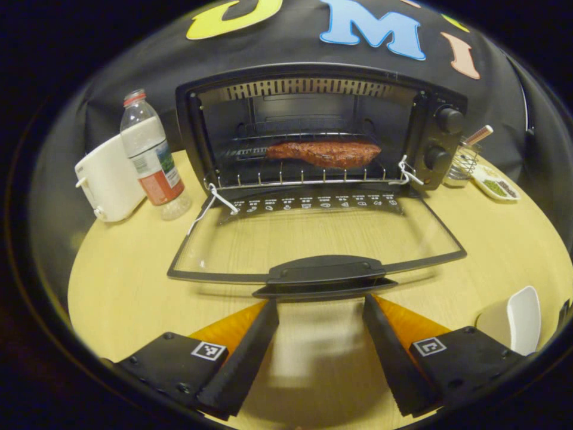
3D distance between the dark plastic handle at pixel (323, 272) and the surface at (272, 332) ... 69 mm
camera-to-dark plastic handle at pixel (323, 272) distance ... 141 mm
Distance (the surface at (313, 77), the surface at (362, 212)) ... 200 mm
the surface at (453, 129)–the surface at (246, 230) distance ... 307 mm
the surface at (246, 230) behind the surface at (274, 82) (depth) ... 96 mm
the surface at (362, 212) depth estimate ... 243 mm
